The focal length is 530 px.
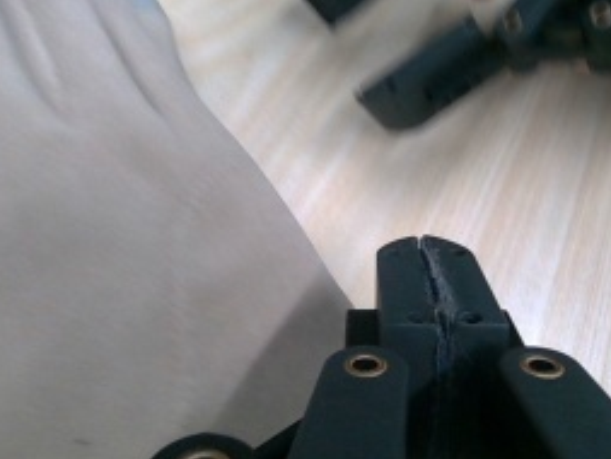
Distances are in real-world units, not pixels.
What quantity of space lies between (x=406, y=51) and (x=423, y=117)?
68mm

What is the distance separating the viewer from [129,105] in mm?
175

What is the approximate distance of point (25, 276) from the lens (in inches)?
5.46

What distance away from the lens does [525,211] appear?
18.0cm

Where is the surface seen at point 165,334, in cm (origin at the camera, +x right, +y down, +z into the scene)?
(-3.4, 2.6, 13.6)

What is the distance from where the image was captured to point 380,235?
16.3 centimetres

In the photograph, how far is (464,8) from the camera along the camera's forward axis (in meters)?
0.244

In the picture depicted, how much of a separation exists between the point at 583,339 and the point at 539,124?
0.312 ft

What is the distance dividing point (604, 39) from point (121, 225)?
0.448 ft

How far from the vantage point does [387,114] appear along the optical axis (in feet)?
0.527

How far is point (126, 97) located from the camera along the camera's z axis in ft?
0.580

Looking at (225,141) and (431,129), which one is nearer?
(225,141)

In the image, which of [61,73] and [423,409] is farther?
[61,73]

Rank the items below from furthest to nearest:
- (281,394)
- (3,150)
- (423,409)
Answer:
(3,150) > (281,394) > (423,409)

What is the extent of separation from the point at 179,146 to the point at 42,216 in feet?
0.142

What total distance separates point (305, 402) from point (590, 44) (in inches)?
4.66

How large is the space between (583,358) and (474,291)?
0.300 ft

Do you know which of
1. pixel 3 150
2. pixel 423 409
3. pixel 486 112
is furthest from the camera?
pixel 486 112

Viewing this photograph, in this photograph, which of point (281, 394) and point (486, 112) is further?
point (486, 112)

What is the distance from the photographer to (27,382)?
0.409 feet

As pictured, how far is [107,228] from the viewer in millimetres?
149

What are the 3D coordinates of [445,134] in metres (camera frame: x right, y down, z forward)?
(0.053, -0.036, 0.194)

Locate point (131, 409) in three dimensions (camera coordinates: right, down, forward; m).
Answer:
(-0.039, 0.041, 0.125)
